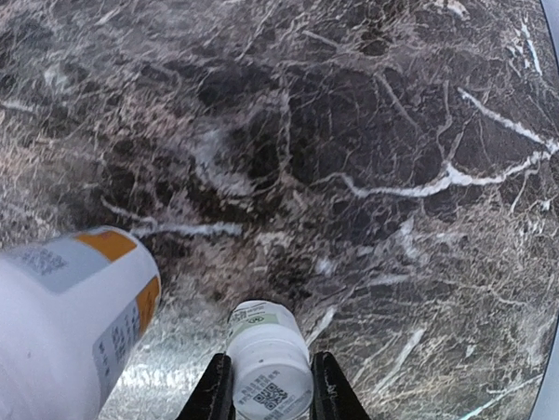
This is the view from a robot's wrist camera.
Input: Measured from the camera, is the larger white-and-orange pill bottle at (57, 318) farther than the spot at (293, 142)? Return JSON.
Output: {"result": false}
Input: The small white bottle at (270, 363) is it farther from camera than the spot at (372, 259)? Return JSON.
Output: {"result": false}
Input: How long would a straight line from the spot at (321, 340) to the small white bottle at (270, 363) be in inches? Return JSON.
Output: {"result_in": 2.5}
